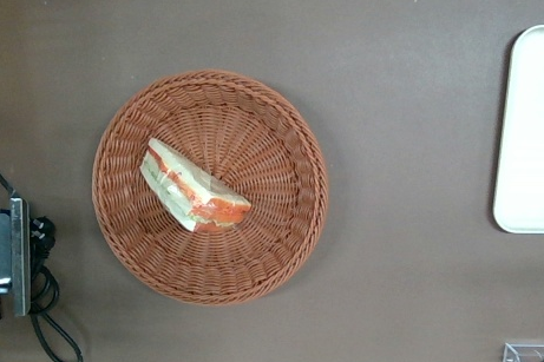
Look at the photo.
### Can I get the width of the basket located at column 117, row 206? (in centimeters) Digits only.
29.3

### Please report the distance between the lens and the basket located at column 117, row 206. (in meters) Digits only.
0.591

